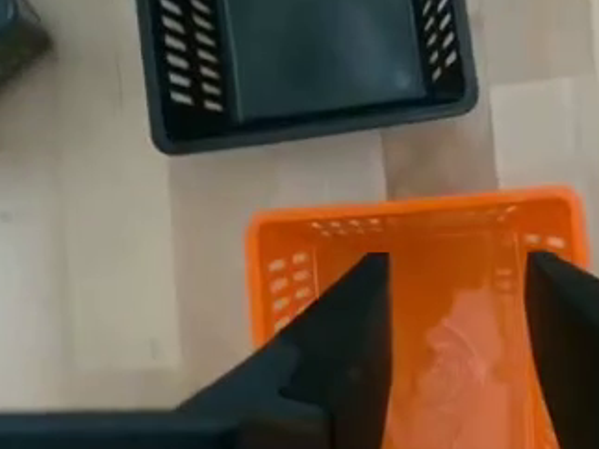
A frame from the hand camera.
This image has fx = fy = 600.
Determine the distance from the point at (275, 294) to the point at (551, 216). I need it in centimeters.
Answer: about 10.2 cm
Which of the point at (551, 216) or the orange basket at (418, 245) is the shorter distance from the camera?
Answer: the point at (551, 216)
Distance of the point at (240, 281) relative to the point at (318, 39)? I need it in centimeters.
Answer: about 10.9 cm
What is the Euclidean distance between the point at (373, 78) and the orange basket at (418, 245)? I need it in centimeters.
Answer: about 7.4 cm
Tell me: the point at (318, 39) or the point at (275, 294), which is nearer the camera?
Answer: the point at (275, 294)
